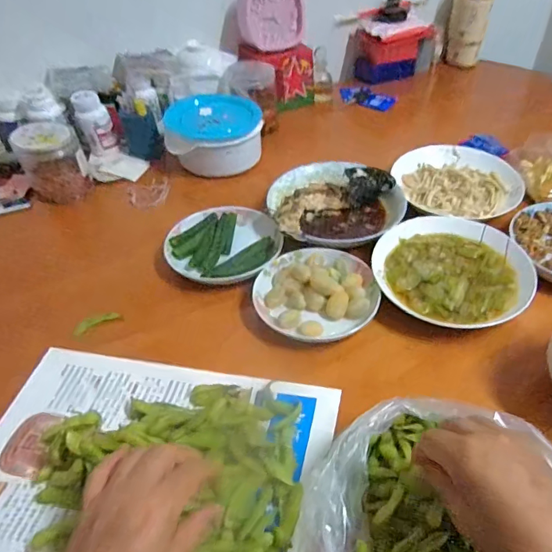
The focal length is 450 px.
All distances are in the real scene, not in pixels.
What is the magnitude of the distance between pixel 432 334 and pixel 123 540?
1.230 feet

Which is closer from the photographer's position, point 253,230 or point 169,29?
point 253,230

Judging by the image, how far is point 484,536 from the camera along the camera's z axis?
0.815ft

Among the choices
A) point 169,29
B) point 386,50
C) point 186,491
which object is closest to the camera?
point 186,491

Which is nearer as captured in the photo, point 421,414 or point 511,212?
point 421,414

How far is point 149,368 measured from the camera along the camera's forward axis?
1.714ft

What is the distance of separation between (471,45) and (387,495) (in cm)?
111.1

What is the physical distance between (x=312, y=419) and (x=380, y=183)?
39.1 centimetres

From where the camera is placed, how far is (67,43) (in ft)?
3.33

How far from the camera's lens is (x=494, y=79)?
117.9cm

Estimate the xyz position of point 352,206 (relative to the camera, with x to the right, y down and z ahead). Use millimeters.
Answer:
(120, -99, 691)

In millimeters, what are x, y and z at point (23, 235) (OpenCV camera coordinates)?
(-358, -49, 735)

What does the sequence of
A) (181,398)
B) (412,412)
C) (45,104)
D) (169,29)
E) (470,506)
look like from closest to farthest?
1. (470,506)
2. (412,412)
3. (181,398)
4. (45,104)
5. (169,29)

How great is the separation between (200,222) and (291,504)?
0.42m

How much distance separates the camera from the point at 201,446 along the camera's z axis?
41.7cm

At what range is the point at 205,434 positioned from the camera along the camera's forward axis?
1.402 ft

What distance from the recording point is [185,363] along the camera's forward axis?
0.56 m

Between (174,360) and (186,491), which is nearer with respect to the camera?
(186,491)

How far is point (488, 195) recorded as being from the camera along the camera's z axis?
70.2 centimetres

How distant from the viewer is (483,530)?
24.9 centimetres

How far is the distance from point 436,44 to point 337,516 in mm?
1159

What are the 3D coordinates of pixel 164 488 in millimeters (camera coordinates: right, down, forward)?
(-82, 160, 330)

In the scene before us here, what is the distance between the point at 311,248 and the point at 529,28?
1066 mm
